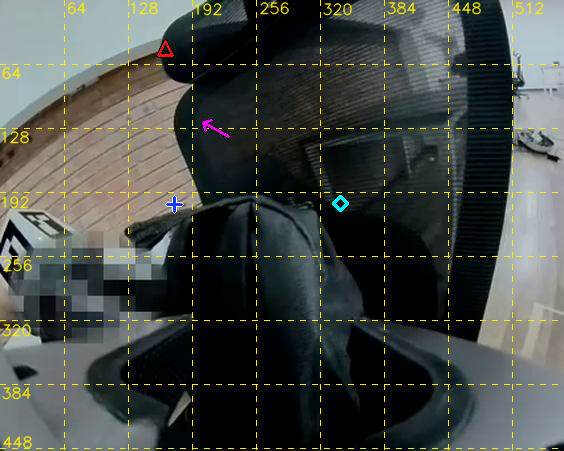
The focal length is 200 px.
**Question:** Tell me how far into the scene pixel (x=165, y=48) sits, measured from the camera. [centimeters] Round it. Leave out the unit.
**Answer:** 24

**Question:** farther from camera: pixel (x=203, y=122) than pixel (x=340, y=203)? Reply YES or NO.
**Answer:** YES.

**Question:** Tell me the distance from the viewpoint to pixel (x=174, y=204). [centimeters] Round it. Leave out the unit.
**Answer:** 83

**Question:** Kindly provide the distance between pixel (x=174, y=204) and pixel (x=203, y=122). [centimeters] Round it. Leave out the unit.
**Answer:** 62

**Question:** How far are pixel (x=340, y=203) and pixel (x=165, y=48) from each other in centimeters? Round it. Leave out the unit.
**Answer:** 39

